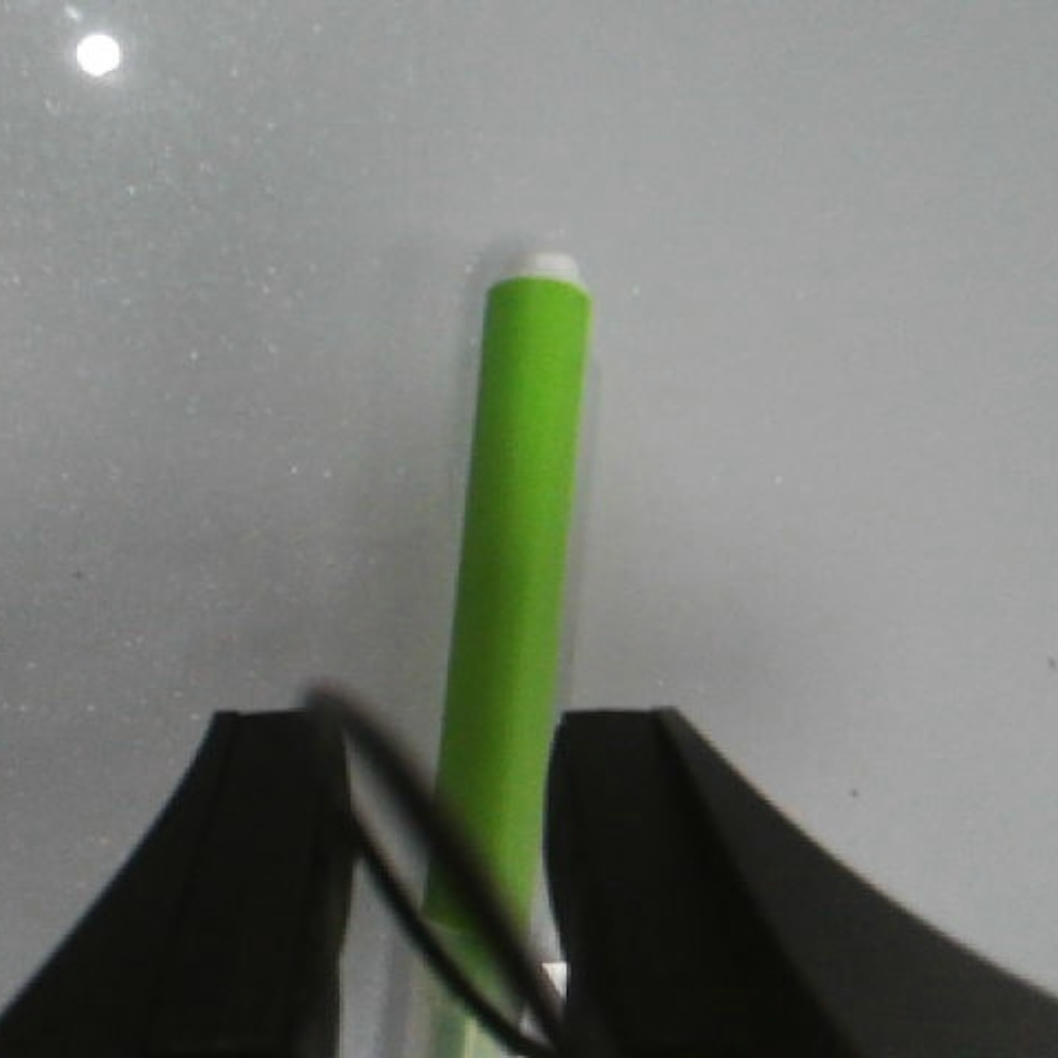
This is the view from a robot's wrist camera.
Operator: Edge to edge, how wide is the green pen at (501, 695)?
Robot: 1.5 cm.
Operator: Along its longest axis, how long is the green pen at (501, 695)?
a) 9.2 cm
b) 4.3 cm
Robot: a
